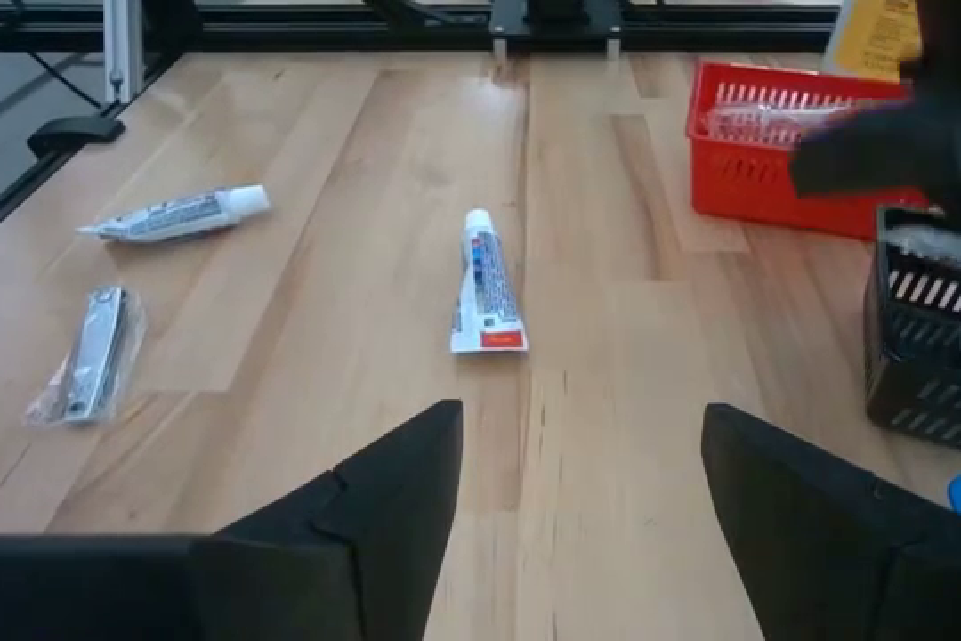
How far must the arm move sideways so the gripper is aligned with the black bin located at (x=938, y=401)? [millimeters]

Something like 154 mm right.

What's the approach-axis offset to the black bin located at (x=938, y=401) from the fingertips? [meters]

Close to 0.115 m.

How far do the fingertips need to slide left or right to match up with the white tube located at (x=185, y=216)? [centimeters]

Roughly 21.7 cm left for the white tube located at (x=185, y=216).

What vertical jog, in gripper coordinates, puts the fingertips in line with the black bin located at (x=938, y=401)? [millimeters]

The TCP, moving up or down in gripper coordinates to center on the black bin located at (x=938, y=401), needs to go 57 mm down.

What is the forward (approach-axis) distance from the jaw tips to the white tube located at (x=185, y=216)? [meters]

Roughly 0.239 m.

